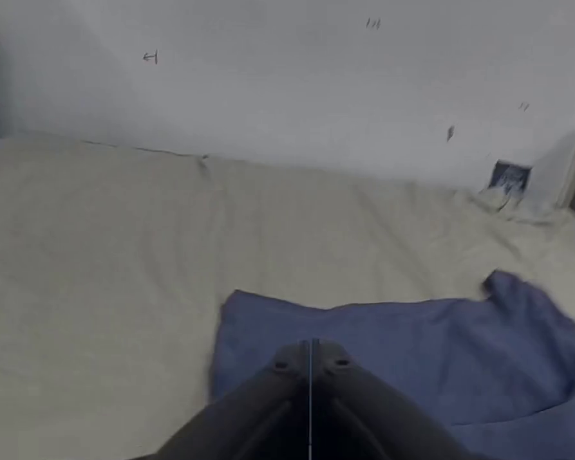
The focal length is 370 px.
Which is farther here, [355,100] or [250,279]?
[355,100]

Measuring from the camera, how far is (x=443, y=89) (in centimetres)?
103.5

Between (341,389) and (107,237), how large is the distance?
1.905 feet

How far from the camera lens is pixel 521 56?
974 millimetres

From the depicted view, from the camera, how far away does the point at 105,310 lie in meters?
0.429

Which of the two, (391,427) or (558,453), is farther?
(558,453)

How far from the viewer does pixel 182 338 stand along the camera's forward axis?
0.418 metres

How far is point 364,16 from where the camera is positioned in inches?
36.56

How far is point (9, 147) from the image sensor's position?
0.816 meters

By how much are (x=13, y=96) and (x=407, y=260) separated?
1.339 metres

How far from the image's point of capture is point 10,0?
32.94 inches

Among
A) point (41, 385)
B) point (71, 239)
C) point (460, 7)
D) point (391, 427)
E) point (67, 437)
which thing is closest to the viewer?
point (391, 427)

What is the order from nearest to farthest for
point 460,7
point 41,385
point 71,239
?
point 41,385 < point 71,239 < point 460,7

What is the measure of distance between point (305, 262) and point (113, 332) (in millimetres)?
325

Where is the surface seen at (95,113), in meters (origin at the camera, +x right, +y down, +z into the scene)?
(-0.626, -0.361, 1.042)

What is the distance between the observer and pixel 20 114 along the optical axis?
1.029 m

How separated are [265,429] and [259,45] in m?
1.066

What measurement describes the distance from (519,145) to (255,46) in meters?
0.982

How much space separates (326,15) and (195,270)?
32.25 inches

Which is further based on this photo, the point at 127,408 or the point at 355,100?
the point at 355,100

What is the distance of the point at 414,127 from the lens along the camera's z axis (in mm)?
1092

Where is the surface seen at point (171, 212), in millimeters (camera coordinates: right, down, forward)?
(-223, -31, 683)

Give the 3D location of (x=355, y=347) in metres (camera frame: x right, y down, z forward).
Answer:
(0.084, 0.148, 0.441)
